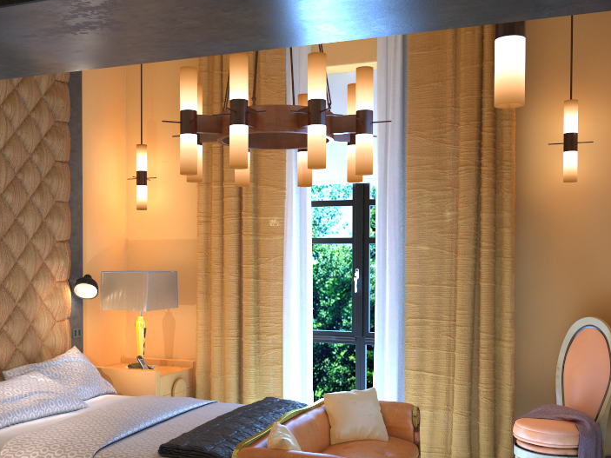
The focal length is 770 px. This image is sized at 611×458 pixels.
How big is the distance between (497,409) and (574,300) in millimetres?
916

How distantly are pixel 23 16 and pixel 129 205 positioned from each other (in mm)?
4764

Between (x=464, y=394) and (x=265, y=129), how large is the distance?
261 cm

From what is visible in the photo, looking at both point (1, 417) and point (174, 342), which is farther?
point (174, 342)

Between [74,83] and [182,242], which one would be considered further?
[182,242]

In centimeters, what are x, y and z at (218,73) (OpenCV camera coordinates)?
(-68, -122, 610)

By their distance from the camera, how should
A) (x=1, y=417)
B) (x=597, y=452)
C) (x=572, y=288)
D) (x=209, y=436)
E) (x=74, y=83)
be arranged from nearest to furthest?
(x=209, y=436), (x=1, y=417), (x=597, y=452), (x=572, y=288), (x=74, y=83)

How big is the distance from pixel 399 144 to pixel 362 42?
0.87m

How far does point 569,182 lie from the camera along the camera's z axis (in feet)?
17.8

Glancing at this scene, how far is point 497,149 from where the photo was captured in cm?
545

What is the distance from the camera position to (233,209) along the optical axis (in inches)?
236

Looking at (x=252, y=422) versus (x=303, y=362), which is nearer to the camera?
(x=252, y=422)

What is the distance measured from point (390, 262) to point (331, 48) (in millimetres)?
1720

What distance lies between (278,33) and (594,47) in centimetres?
398

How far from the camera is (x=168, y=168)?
6.44 m

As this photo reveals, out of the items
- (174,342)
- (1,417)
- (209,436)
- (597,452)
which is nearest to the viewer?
(209,436)

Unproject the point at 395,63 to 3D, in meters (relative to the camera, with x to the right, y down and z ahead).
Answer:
(0.64, -1.19, 5.72)

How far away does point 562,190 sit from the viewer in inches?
214

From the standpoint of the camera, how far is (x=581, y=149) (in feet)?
17.8

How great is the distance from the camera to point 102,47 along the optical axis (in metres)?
2.15

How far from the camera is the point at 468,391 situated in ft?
17.6

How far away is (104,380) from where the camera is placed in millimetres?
5494

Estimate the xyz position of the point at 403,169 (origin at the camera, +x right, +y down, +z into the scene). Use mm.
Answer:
(712, -434, 5733)
